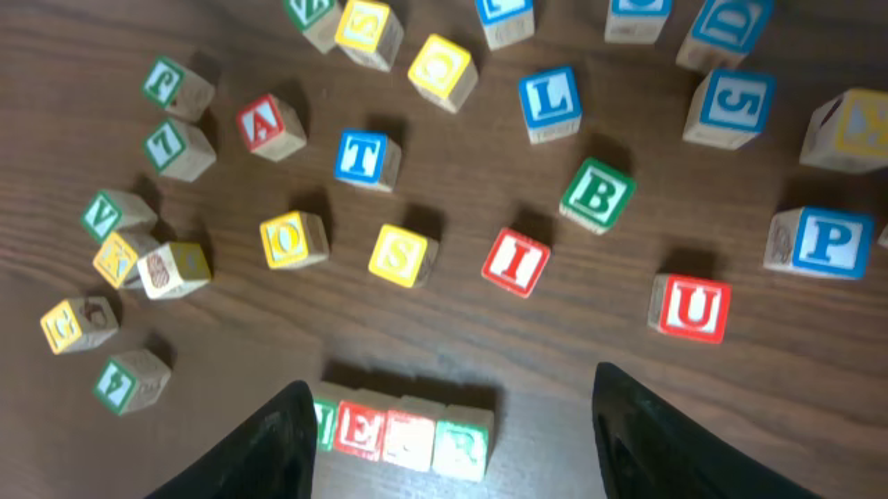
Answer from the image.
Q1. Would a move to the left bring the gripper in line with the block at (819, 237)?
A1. No

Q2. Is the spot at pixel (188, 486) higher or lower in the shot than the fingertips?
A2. Lower

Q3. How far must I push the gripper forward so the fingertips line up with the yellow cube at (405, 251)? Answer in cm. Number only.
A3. 16.9

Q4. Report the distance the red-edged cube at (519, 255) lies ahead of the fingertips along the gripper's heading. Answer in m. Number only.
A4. 0.154

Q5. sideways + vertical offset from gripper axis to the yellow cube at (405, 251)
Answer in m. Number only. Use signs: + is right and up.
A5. [-0.021, -0.041]

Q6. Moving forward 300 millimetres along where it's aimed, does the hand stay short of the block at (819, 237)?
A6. No

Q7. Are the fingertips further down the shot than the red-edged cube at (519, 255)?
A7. Yes

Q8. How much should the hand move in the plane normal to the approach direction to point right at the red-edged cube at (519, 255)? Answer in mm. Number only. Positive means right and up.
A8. [43, -37]

